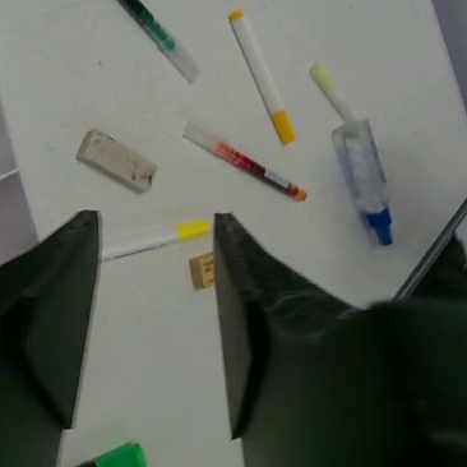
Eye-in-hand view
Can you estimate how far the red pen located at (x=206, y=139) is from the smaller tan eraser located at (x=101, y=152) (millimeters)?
99
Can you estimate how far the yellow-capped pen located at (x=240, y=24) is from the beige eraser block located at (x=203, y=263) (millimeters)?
198
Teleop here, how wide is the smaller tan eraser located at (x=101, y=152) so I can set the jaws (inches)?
0.9
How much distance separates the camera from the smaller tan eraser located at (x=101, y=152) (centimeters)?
32.1
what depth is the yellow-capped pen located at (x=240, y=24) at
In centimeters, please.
41.6
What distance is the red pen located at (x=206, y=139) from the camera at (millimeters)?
388
